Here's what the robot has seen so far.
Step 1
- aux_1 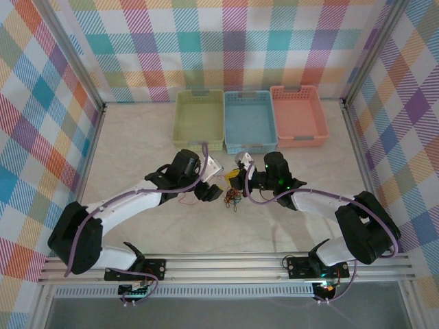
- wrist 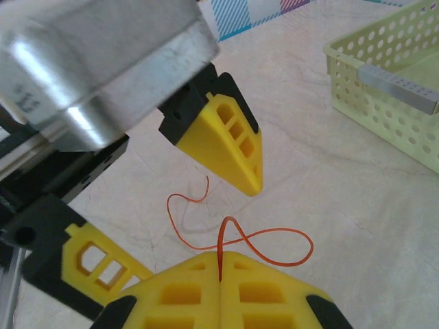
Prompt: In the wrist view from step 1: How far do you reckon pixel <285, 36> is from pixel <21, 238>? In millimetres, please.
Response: 566

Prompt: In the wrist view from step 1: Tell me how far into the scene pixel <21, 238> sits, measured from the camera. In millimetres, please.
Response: 91

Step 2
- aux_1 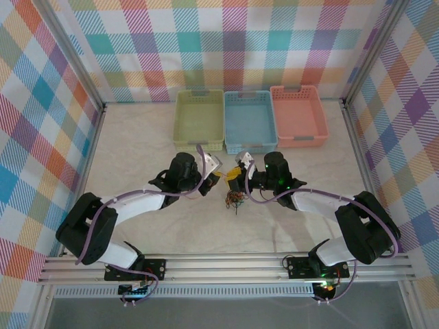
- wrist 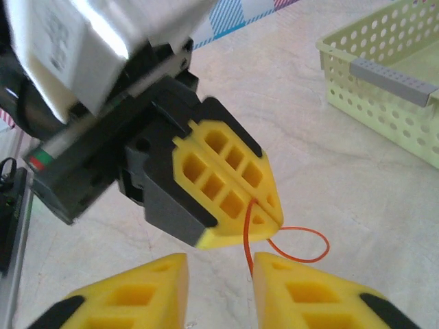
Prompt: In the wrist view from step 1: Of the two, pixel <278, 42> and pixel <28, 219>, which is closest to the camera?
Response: pixel <28, 219>

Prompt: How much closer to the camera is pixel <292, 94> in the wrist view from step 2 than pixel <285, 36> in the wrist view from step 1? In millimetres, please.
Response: 150

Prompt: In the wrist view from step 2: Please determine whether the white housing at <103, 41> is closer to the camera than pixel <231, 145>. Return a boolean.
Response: True

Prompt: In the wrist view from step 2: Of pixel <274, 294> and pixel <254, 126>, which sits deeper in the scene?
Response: pixel <254, 126>

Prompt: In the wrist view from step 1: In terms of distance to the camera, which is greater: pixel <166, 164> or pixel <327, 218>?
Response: pixel <166, 164>

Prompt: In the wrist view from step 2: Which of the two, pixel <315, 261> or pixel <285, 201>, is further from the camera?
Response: pixel <285, 201>

